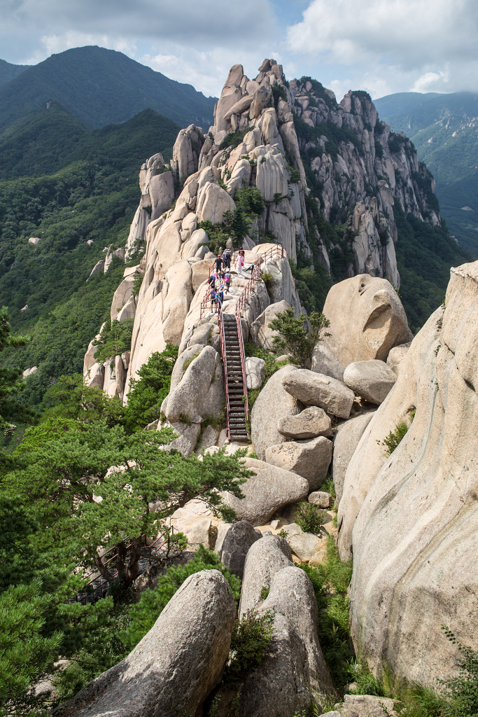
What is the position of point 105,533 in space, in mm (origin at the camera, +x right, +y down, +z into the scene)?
(-2595, 3404, 8016)

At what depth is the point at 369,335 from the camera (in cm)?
1711

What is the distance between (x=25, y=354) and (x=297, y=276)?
115 feet

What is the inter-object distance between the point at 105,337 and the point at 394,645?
3837cm

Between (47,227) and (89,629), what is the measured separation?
85.3 m

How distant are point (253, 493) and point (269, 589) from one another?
4411mm

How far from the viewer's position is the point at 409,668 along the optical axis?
6.29m

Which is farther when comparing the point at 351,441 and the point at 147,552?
the point at 351,441

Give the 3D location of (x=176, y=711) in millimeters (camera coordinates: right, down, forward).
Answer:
(-812, 4600, 5379)

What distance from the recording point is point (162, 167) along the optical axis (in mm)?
57000

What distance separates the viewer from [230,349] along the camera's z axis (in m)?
19.0

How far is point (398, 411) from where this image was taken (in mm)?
10094

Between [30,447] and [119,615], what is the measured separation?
1102 centimetres

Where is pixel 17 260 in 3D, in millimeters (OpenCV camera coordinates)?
(-38960, -17145, 72500)

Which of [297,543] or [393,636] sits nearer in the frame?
[393,636]

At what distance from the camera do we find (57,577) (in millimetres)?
6578

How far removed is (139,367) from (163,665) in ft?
74.7

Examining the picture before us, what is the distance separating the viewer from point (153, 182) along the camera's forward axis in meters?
54.9

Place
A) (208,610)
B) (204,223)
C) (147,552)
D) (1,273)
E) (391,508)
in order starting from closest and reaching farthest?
1. (208,610)
2. (391,508)
3. (147,552)
4. (204,223)
5. (1,273)

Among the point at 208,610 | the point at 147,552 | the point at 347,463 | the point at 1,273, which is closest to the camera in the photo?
the point at 208,610

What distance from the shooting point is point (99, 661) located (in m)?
6.42

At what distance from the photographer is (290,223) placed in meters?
49.5

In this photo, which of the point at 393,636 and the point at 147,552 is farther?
the point at 147,552
